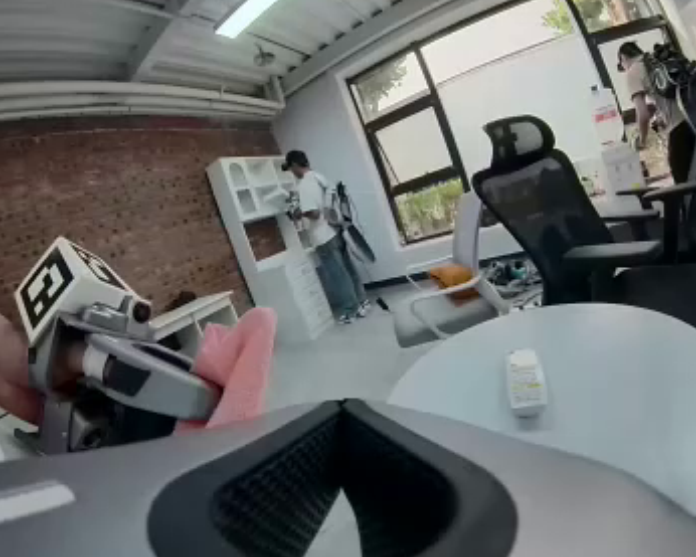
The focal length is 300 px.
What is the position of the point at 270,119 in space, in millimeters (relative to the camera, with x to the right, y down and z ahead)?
(-961, -1951, 3388)

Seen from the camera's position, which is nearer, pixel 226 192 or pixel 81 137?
pixel 81 137

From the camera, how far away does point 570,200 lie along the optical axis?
37.42 inches

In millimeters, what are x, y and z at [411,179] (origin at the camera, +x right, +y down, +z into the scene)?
(733, -1131, 3338)

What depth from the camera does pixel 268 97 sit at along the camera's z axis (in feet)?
10.371

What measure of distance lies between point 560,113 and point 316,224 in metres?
2.674

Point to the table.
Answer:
(614, 437)

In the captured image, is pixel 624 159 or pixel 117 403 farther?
pixel 624 159

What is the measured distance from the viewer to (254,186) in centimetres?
280.3

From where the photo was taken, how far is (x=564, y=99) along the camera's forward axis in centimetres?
234.3

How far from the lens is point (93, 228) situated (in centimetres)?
183.5

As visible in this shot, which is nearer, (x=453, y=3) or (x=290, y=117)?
(x=453, y=3)

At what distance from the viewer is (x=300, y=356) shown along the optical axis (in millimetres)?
2491

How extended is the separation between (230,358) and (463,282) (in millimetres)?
1182

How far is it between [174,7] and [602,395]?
8.787 ft

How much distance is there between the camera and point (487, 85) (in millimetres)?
2641

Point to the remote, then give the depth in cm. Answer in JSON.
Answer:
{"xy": [528, 381], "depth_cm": 37.0}

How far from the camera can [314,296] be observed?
9.259 ft

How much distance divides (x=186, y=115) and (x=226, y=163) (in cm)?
68.8
